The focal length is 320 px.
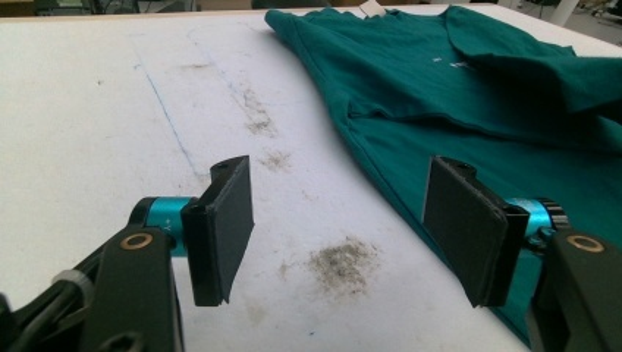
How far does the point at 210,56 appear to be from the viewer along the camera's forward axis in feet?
0.923

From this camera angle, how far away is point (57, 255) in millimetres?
127

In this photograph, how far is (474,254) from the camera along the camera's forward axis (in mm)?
80

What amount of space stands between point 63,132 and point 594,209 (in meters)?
0.315

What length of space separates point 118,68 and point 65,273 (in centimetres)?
23.0

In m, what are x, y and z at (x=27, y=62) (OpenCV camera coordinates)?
(-0.210, -0.084, 0.234)

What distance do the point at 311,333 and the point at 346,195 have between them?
76 mm

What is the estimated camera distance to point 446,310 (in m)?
0.132

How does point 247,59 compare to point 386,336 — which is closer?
point 386,336

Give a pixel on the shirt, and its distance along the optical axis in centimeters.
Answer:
(455, 96), 27.1 centimeters

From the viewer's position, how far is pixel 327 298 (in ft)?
0.422

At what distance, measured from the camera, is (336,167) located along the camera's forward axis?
190 millimetres

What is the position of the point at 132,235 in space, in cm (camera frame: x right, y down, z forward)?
(-4.0, 1.3, 7.0)

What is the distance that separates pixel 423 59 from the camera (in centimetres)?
33.1

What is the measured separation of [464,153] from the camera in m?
0.212

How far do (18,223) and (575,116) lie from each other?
37.1cm

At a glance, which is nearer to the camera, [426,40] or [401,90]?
[401,90]

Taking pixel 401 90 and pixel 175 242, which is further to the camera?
pixel 401 90
